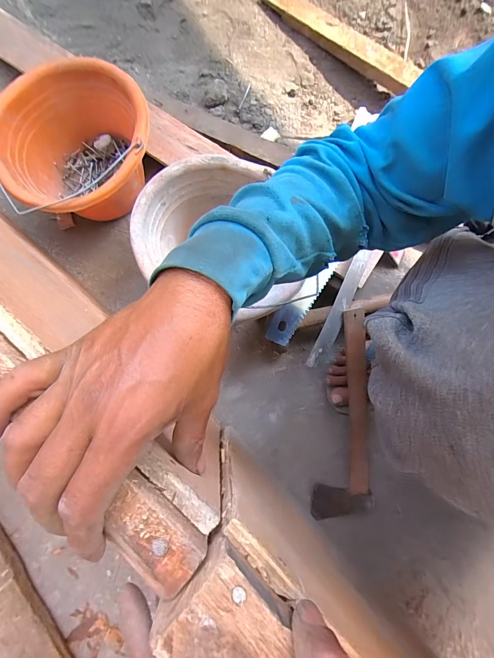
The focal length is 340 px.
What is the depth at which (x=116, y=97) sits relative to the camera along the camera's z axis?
54.9cm

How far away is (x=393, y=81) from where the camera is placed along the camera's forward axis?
65.2 centimetres

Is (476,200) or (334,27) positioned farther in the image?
(334,27)

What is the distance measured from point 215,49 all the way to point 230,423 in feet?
2.55

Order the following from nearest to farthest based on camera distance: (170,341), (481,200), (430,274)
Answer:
(170,341) → (481,200) → (430,274)

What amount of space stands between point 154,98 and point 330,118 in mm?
368

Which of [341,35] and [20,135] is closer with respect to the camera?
[20,135]

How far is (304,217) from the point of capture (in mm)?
250

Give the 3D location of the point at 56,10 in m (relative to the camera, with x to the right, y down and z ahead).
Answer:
(-0.427, -0.712, 0.702)

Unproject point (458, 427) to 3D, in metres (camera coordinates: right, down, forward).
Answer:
(0.105, 0.048, 0.177)

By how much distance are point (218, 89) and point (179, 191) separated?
303 millimetres

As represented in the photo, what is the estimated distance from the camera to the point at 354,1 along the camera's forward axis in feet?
2.27

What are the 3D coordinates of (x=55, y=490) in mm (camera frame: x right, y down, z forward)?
(-91, 75, 171)

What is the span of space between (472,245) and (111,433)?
1.076 feet

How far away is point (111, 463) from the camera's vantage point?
16.9 cm

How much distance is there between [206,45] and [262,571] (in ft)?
2.97

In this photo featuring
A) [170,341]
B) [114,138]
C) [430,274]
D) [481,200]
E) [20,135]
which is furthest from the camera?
[114,138]

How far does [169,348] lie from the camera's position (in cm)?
18.0

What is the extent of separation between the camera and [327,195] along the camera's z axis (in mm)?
266

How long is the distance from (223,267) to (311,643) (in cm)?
18.2

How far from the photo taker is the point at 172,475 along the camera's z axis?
20.6 centimetres

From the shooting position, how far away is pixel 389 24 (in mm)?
684
